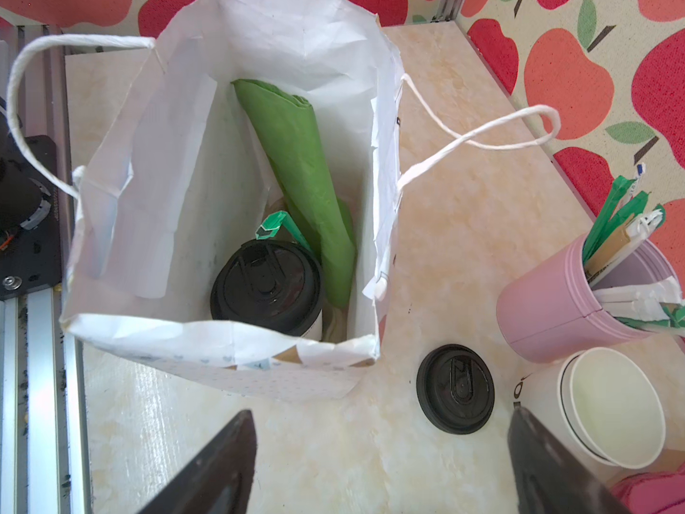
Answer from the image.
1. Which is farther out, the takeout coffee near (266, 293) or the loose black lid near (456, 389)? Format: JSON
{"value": "loose black lid"}
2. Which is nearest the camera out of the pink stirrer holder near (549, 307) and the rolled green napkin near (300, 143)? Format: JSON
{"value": "rolled green napkin"}
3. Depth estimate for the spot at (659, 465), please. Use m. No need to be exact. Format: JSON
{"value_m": 0.33}
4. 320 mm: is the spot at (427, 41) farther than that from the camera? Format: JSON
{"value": true}
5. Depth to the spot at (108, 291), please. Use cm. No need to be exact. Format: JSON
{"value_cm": 15}
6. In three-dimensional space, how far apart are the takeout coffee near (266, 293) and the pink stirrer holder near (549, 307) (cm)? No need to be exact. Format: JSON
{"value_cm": 28}
